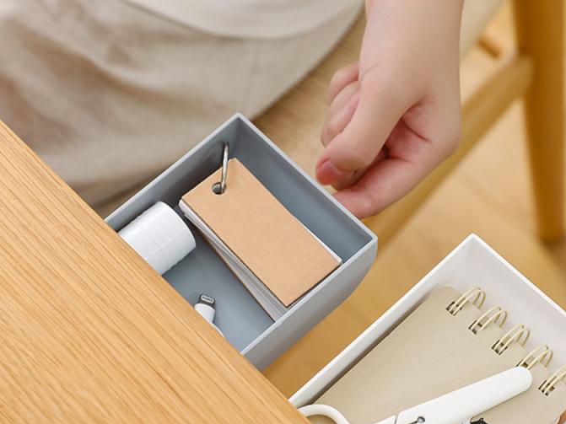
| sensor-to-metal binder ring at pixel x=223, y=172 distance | 667 millimetres |
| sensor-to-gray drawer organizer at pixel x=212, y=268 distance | 692 millimetres |
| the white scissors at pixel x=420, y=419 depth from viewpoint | 618 millimetres |
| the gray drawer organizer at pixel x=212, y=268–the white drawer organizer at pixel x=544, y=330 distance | 173 millimetres |
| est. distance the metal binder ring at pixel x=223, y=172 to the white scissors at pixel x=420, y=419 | 161 millimetres |
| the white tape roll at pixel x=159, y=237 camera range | 656 millimetres |
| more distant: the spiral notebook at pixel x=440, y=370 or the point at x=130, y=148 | the point at x=130, y=148 |
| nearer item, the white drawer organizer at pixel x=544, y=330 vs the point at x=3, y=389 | the point at x=3, y=389 |
